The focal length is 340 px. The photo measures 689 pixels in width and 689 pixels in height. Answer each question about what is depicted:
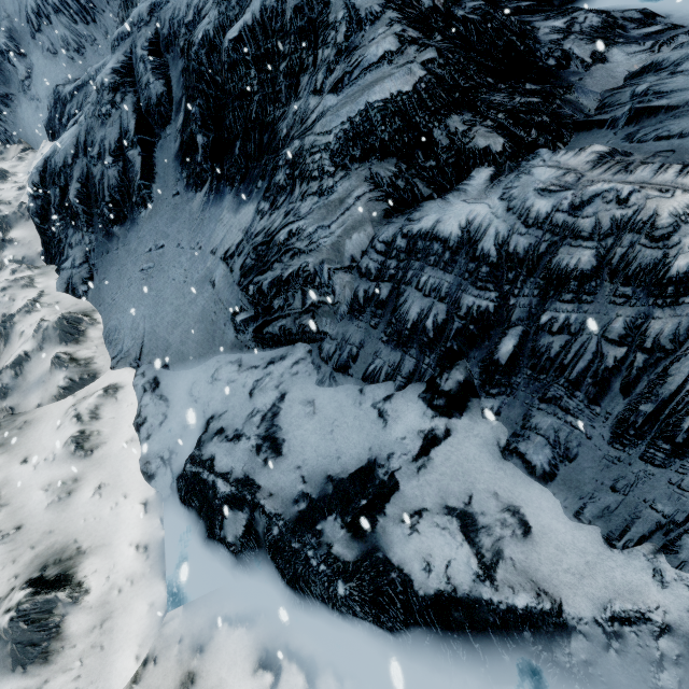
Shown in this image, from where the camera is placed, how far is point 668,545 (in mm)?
2469

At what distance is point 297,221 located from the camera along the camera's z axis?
15.1ft

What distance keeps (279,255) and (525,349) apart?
3291 millimetres

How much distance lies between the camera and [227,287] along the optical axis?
5.57 m

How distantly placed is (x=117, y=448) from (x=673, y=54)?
877 cm

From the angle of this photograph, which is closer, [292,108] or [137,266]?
[292,108]

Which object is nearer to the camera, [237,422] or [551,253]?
[551,253]

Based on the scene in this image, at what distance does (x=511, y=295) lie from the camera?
10.2 feet

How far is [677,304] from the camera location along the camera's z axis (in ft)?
8.21

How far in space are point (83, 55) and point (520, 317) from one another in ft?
75.0

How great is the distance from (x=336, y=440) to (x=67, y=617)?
11.6 ft

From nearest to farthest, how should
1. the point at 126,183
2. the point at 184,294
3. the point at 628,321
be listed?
the point at 628,321, the point at 184,294, the point at 126,183

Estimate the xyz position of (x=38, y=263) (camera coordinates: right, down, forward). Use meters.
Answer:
(-8.36, -2.22, 9.40)

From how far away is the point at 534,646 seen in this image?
260 centimetres

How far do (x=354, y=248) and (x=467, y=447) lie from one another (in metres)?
2.57

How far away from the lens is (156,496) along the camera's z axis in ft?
15.5

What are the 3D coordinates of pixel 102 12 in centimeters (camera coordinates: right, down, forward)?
(-1090, -1498, 1554)

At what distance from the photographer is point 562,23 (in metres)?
4.75

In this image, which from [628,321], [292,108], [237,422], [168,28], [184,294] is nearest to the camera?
[628,321]

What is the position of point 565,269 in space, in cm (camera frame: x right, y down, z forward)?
(180, -61, 280)

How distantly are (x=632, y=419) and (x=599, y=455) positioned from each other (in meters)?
0.39

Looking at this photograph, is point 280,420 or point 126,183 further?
point 126,183

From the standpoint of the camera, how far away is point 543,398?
3033 millimetres
